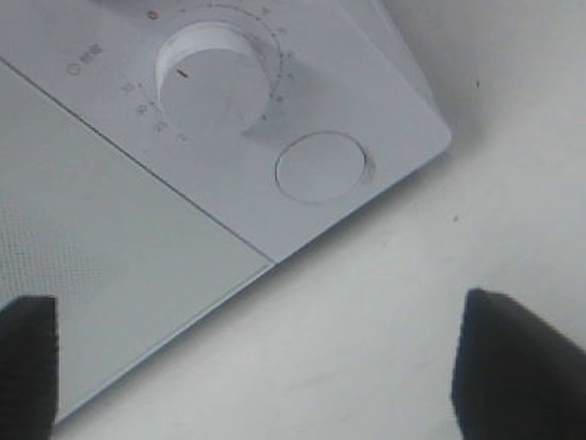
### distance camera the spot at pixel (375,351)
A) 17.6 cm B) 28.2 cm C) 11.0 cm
B) 28.2 cm

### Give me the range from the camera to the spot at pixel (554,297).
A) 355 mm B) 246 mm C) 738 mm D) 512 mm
B) 246 mm

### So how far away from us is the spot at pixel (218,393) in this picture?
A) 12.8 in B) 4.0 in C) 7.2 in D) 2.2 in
A) 12.8 in

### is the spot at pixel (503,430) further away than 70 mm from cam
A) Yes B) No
A) Yes

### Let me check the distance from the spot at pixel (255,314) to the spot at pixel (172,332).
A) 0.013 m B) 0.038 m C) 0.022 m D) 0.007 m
B) 0.038 m

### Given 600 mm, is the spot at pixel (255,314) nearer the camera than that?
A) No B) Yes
B) Yes

